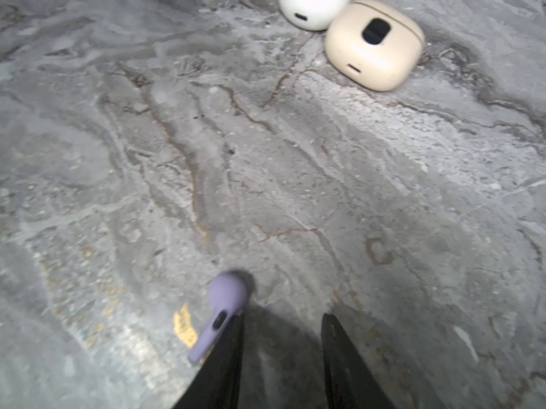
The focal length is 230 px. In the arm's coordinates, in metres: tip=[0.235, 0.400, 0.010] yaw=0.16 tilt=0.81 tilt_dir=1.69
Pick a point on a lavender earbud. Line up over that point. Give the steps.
Lavender earbud: pixel (225, 304)
Where the gripper would land: (280, 326)
Error right in the image ~ -0.023 m
Error up in the image ~ 0.009 m
Image right, in the arm's axes = (cos(yaw), sin(yaw)) = (cos(0.16), sin(0.16)) = (0.987, 0.159)
Image up, in the arm's axes = (-sin(yaw), cos(yaw)) = (-0.159, 0.987)
Move = error right * image right + error up * image up = -0.023 * (0.987, 0.159) + 0.009 * (-0.159, 0.987) = (-0.024, 0.005) m
New position = tip + move = (0.235, 0.400) + (-0.024, 0.005) = (0.211, 0.405) m
Length of the move = sqrt((-0.024)**2 + 0.005**2) = 0.025 m
Lined up before the move (within 0.02 m)? 0.025 >= 0.02, so no
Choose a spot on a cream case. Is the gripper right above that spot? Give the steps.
Cream case: pixel (374, 46)
Where the gripper would land: (280, 326)
Error right in the image ~ 0.048 m
Error up in the image ~ 0.129 m
Image right, in the arm's axes = (cos(yaw), sin(yaw)) = (cos(0.16), sin(0.16)) = (0.987, 0.159)
Image up, in the arm's axes = (-sin(yaw), cos(yaw)) = (-0.159, 0.987)
Move = error right * image right + error up * image up = 0.048 * (0.987, 0.159) + 0.129 * (-0.159, 0.987) = (0.027, 0.135) m
New position = tip + move = (0.235, 0.400) + (0.027, 0.135) = (0.262, 0.535) m
Length of the move = sqrt(0.027**2 + 0.135**2) = 0.138 m
Lined up (within 0.02 m)? 0.138 >= 0.02, so no
